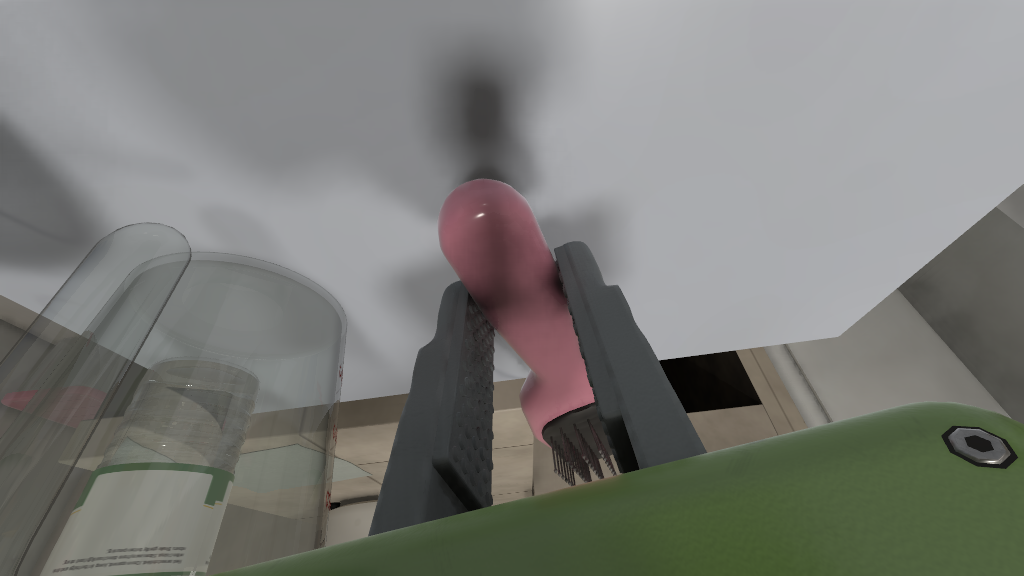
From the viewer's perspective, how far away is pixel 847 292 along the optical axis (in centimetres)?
25.9

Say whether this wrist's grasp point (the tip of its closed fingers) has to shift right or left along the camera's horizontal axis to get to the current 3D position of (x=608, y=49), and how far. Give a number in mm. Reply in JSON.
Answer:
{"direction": "right", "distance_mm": 27}

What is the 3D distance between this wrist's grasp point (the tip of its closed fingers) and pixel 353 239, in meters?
0.082

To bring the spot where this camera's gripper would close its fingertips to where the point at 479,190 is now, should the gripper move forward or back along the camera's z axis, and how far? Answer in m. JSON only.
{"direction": "back", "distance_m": 0.051}

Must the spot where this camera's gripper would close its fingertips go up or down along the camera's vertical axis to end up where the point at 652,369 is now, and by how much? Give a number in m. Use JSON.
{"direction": "down", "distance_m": 0.022}

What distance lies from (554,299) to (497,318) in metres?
0.019

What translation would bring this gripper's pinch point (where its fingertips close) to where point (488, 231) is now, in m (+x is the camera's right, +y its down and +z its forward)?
(-0.009, -0.007, -0.051)

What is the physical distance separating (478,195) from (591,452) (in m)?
0.182

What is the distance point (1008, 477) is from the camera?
0.032 metres

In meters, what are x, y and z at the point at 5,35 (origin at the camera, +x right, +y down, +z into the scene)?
(-0.136, -0.068, 0.104)

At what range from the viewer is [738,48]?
0.413ft

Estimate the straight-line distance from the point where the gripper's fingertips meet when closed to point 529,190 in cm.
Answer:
3.9

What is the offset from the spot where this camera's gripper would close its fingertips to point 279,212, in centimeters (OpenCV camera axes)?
(-9.9, -2.4, 1.3)

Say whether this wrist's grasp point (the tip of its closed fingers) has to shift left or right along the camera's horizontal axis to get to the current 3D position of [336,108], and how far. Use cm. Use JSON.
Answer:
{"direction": "left", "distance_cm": 6.1}

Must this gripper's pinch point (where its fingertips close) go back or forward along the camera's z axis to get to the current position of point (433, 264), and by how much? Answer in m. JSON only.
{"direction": "forward", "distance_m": 0.049}

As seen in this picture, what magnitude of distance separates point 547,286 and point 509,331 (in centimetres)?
2.3

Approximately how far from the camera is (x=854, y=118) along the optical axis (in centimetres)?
15.2

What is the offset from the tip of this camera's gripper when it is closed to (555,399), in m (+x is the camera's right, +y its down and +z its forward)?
(0.017, 0.058, 0.031)

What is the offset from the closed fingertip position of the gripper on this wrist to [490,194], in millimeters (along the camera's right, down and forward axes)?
(-8, -16, -52)

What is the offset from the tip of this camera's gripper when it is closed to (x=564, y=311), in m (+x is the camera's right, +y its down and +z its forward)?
(0.015, 0.015, -0.016)
